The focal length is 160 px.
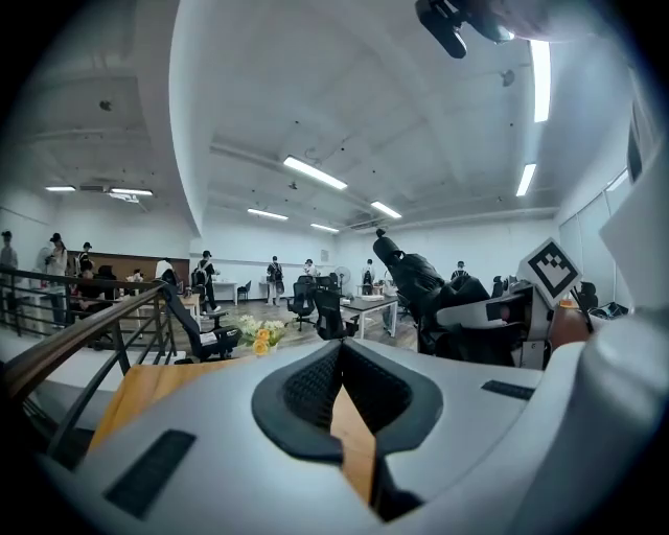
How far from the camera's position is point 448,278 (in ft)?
14.033

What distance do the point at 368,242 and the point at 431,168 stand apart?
138.36 inches

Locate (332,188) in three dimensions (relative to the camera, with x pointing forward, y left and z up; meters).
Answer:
(4.053, 0.087, 2.111)

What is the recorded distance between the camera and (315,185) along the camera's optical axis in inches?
146.66

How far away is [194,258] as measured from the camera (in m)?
3.979

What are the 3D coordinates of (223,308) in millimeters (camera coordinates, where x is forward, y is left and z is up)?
(3971, 3312, -1268)

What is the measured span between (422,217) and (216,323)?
5.786 meters

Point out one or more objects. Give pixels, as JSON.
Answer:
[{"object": "umbrella", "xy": [418, 284]}]

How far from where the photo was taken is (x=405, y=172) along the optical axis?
10.895 feet

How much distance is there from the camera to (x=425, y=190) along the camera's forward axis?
13.030 ft

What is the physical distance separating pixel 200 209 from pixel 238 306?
9.786 feet

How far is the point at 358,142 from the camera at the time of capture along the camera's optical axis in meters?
2.512

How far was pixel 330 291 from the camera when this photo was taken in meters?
1.930

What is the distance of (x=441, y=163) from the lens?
9.126 ft

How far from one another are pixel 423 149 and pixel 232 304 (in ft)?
21.619

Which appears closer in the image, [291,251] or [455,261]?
[455,261]

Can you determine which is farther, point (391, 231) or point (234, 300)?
point (391, 231)

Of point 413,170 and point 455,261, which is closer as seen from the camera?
point 413,170
